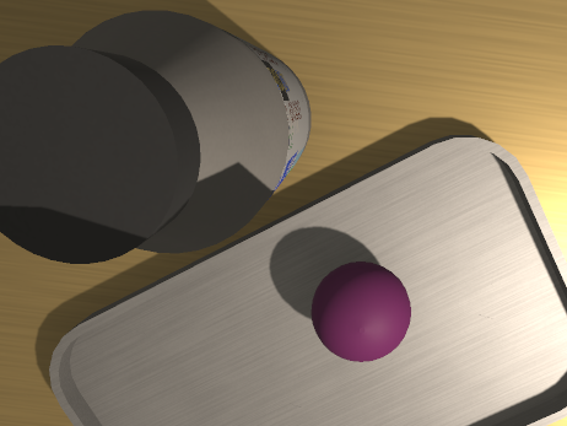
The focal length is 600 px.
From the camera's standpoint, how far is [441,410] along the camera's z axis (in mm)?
234

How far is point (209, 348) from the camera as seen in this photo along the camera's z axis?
23.9 centimetres

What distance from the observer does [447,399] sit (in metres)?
0.233

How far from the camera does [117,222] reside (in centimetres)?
8.8

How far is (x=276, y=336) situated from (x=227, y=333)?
0.019 metres

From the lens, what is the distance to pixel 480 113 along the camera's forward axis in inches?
8.41

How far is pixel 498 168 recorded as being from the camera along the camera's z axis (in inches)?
8.41

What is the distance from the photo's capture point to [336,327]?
0.196 meters

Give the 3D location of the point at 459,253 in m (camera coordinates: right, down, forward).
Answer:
(0.066, 0.015, 0.221)

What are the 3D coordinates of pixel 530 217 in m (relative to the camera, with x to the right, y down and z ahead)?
(0.091, 0.002, 0.215)

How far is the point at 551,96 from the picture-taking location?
210 millimetres
